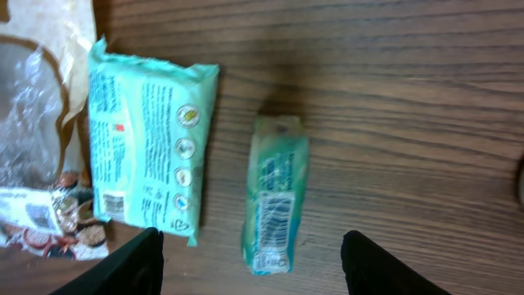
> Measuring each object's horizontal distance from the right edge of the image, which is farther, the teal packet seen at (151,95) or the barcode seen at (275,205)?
the teal packet
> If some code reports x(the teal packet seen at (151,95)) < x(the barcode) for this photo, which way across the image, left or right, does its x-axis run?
right
